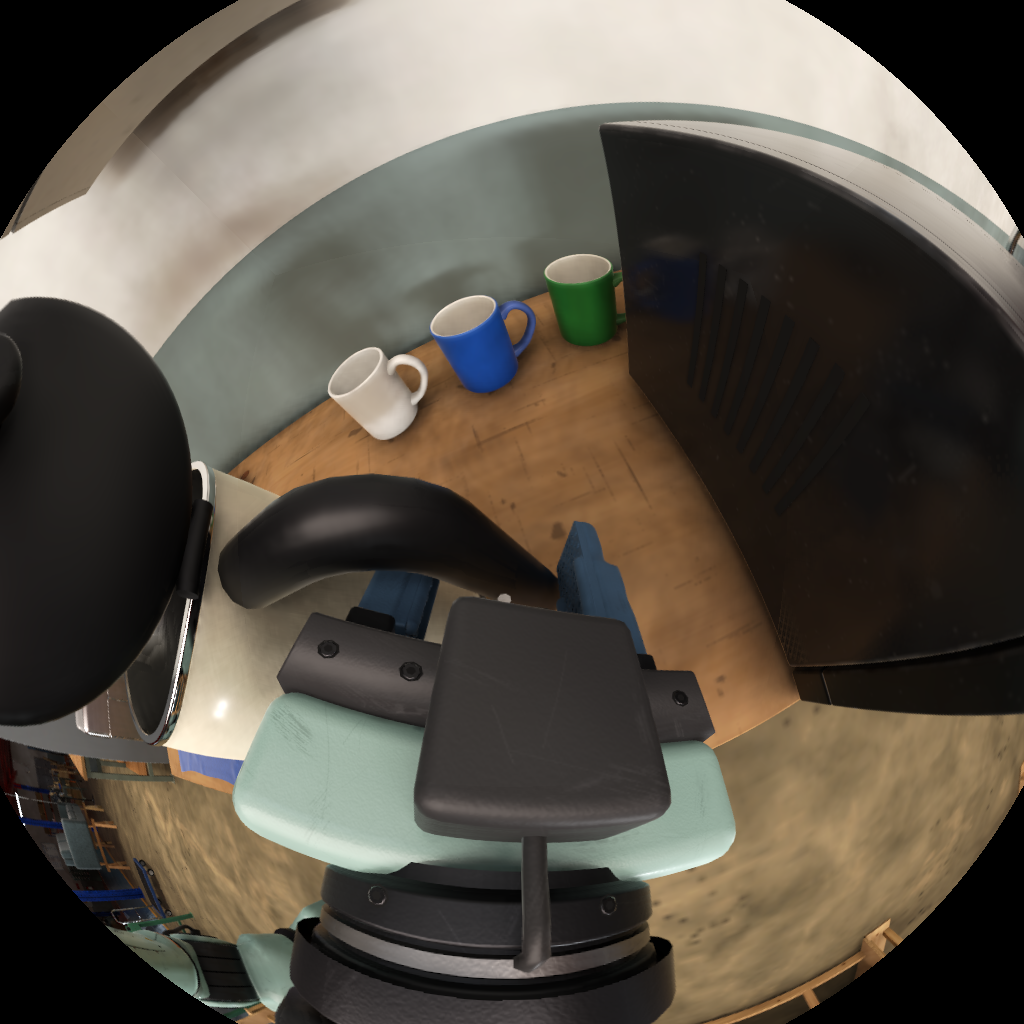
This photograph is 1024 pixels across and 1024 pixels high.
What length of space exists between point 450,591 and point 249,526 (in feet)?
0.450

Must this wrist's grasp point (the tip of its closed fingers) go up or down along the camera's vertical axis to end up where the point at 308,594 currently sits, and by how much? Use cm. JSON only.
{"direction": "down", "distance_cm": 1.9}

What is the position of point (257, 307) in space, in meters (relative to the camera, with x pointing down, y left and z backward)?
(-0.293, 0.365, -0.347)

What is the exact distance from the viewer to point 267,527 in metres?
0.068

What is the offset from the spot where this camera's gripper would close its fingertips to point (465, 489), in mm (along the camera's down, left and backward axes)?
(-33, 46, -199)

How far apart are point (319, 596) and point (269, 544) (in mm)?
50

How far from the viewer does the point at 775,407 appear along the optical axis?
0.140m

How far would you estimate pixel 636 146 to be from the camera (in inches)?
4.34

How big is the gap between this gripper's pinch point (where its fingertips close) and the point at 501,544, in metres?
0.056

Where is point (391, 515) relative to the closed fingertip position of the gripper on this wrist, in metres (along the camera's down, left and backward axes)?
(-0.009, 0.024, 0.085)

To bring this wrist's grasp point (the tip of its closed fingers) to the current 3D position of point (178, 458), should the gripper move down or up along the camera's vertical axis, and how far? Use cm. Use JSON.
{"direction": "up", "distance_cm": 2.5}

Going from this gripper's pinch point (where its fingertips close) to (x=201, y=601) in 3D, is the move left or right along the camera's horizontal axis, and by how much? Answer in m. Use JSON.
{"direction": "left", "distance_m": 0.085}

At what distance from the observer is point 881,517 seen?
0.283 feet

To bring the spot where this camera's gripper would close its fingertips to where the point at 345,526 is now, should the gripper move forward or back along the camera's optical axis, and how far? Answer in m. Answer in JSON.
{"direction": "back", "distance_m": 0.090}

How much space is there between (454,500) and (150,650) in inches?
7.68

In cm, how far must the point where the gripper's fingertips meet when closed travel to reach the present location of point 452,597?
6.4

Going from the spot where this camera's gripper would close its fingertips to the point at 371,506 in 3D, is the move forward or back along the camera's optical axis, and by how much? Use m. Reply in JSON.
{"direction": "back", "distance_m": 0.087}

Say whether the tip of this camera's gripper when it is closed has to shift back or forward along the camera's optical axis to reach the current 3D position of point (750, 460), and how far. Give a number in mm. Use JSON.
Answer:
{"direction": "forward", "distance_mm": 27}

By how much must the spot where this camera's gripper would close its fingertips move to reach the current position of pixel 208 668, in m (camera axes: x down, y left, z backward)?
(0.035, 0.085, 0.092)

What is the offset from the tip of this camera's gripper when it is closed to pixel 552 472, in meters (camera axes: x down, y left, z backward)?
(-0.048, -0.041, -0.179)
